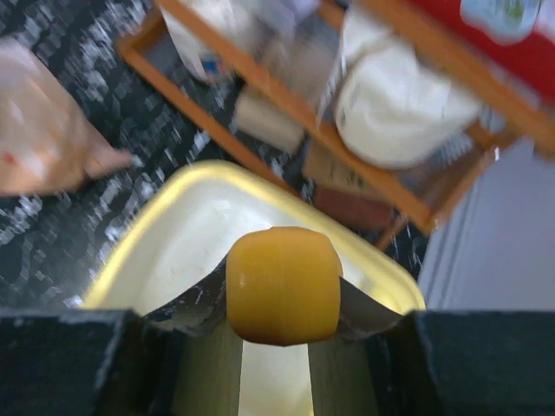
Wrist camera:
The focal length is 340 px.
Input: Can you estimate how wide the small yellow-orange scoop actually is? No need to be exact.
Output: 27 millimetres
